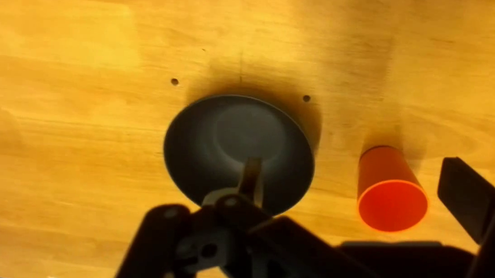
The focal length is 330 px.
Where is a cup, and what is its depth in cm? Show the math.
Position in the image: (392, 200)
Edge pixels: (392, 147), (392, 231)
Size in the image = 231 - 147 = 84 px
Physical size: about 10.1 cm
Distance = focal length * physical size / size in the image = 330 * 10.1 / 84 = 39.7 cm
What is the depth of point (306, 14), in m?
0.348
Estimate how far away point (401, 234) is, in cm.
50.0
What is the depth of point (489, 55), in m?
0.354
